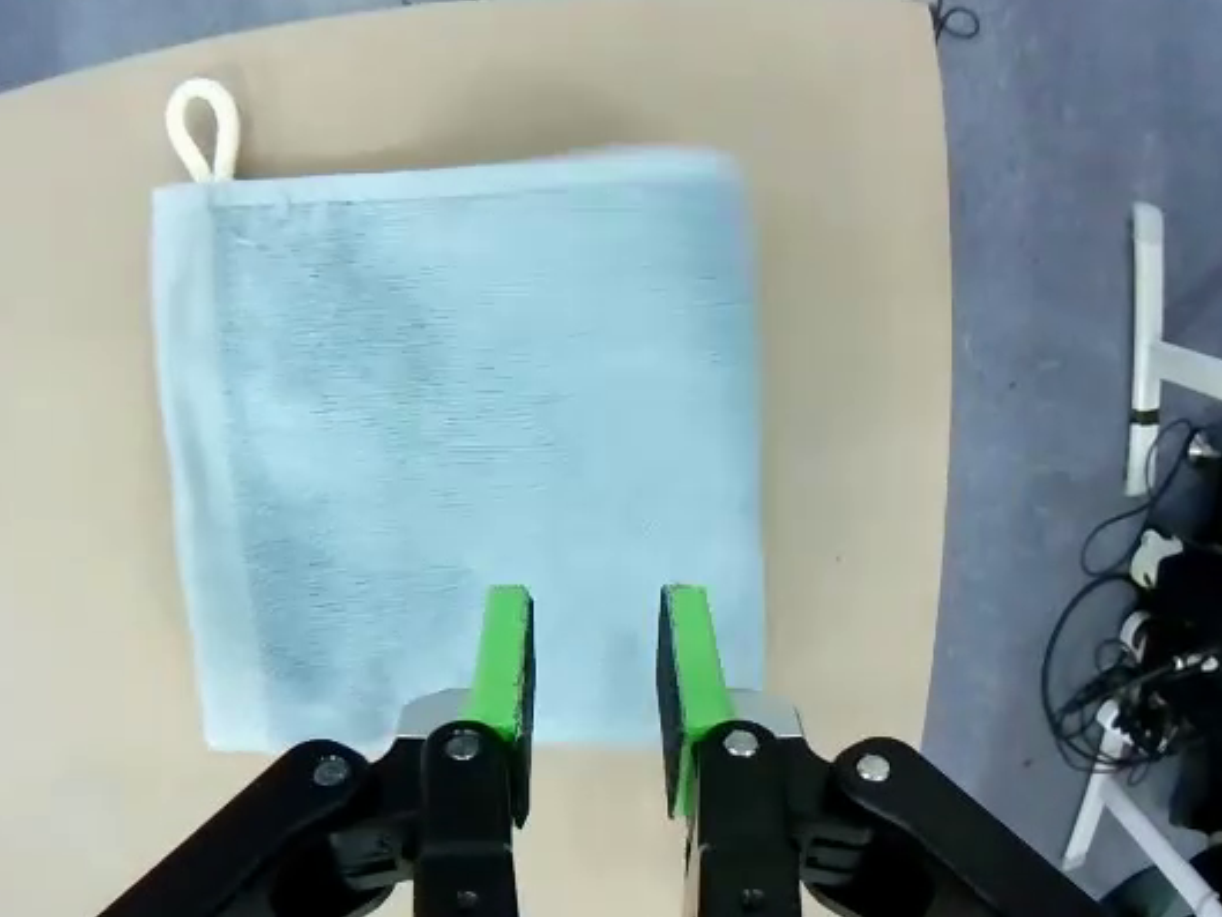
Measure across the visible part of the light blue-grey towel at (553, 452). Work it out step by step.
True size ~ 17.2 cm
Edge pixels: (174, 482), (759, 437)
Size in pixels = sqrt((759 - 174)**2 + (482 - 437)**2) = 587 px
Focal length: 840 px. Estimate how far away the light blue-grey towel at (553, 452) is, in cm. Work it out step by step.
Distance = focal length * true size / size in pixels = 840 * 17.2 / 587 = 24.6 cm
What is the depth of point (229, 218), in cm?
21.5
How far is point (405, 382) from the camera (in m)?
0.227
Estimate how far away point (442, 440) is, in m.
0.230
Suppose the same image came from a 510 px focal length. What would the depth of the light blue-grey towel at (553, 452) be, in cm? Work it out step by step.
Distance = focal length * true size / size in pixels = 510 * 17.2 / 587 = 14.9 cm
